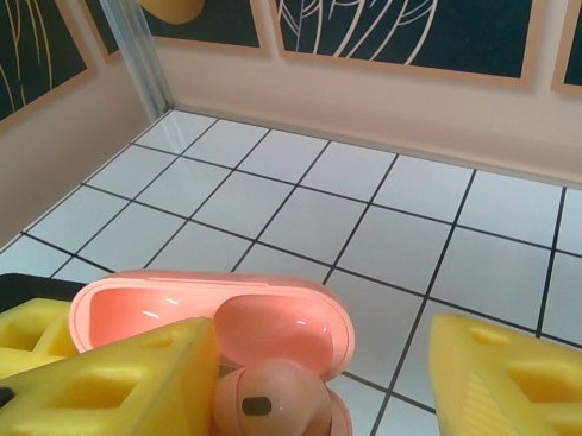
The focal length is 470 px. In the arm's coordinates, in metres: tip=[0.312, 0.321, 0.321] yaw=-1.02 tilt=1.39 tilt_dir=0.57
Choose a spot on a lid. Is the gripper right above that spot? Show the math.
Lid: pixel (268, 316)
Going straight down, the gripper lands at: (321, 340)
Offset right in the picture ≈ -0.010 m
Offset up in the picture ≈ 0.005 m
Picture right, in the arm's axes = (cos(yaw), sin(yaw)) = (cos(-1.02), sin(-1.02)) = (0.523, -0.852)
Picture up, in the arm's axes = (-sin(yaw), cos(yaw)) = (0.852, 0.523)
Move = offset right × picture right + offset up × picture up = -0.010 × (0.523, -0.852) + 0.005 × (0.852, 0.523) = (-0.001, 0.011) m
New position = tip + move = (0.312, 0.321) + (-0.001, 0.011) = (0.311, 0.332) m
Distance to move = √((-0.001)² + 0.011²) = 0.011 m
Lined up (within 0.02 m)? 0.011 < 0.02, so yes
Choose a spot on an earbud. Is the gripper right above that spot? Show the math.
Earbud: pixel (273, 403)
Going straight down, the gripper lands at: (321, 340)
Offset right in the picture ≈ -0.008 m
Offset up in the picture ≈ -0.013 m
Picture right, in the arm's axes = (cos(yaw), sin(yaw)) = (cos(-1.02), sin(-1.02)) = (0.523, -0.852)
Picture up, in the arm's axes = (-sin(yaw), cos(yaw)) = (0.852, 0.523)
Move = offset right × picture right + offset up × picture up = -0.008 × (0.523, -0.852) + (-0.013) × (0.852, 0.523) = (-0.015, 0.000) m
New position = tip + move = (0.312, 0.321) + (-0.015, 0.000) = (0.297, 0.321) m
Distance to move = √((-0.015)² + 0.000²) = 0.015 m
Lined up (within 0.02 m)? 0.015 < 0.02, so yes
